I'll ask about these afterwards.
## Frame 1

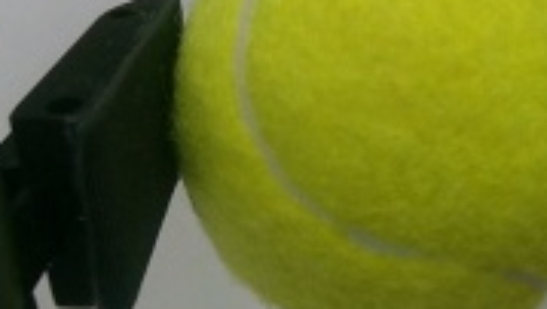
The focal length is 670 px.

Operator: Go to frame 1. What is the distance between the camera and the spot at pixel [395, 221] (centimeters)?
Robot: ~8.3cm
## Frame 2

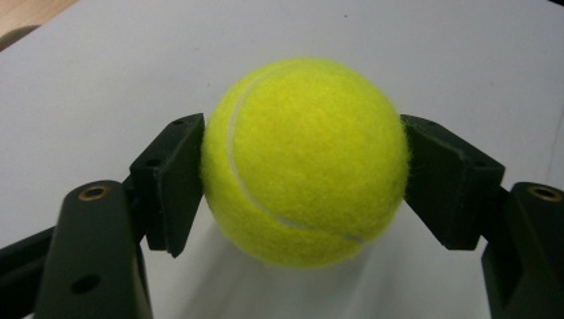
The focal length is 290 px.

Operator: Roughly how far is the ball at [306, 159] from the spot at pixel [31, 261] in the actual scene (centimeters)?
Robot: ~7.1cm
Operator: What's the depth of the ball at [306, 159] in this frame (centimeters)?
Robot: ~8.2cm
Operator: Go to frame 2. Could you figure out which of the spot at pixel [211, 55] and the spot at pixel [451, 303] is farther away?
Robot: the spot at pixel [211, 55]
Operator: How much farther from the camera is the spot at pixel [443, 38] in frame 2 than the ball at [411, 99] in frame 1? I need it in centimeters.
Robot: 11.9cm
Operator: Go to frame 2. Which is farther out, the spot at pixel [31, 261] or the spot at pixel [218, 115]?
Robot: the spot at pixel [218, 115]
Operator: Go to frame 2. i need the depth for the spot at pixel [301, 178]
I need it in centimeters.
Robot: ~8.2cm
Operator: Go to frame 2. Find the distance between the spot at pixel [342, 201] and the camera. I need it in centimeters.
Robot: ~8.2cm
